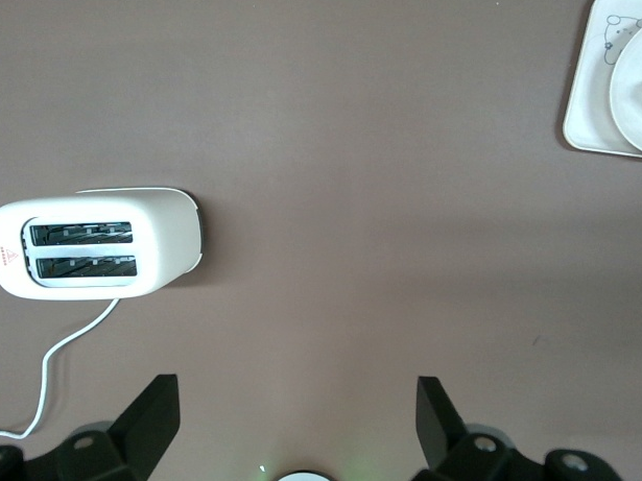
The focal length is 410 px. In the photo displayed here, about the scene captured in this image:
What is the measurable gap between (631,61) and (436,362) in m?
0.52

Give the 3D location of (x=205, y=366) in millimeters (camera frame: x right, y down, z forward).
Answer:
(-198, 216, 687)

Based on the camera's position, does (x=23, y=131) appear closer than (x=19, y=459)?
No

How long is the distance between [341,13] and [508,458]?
0.61 metres

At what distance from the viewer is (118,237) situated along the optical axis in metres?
0.50

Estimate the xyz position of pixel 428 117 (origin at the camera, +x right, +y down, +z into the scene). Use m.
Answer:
(0.159, -0.182, 0.599)

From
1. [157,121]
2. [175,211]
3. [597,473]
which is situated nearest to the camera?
[597,473]

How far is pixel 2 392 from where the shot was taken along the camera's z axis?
713mm

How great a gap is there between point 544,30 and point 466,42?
0.359 feet

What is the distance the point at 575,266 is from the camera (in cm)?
62.6

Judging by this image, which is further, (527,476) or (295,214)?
(295,214)

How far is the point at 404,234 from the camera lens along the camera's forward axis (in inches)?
24.82

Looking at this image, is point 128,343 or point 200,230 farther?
point 128,343

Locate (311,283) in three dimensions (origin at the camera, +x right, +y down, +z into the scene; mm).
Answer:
(-15, 69, 652)

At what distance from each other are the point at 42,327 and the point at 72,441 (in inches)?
28.43

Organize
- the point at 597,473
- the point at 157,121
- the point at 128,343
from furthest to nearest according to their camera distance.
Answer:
1. the point at 128,343
2. the point at 157,121
3. the point at 597,473

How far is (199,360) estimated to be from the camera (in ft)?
2.25

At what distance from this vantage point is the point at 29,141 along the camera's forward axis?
24.95 inches

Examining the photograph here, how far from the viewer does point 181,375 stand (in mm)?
692

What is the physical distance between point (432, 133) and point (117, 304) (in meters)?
0.58

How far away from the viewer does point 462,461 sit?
0.10m

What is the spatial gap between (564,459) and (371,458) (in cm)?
69.2

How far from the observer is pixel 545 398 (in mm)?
667
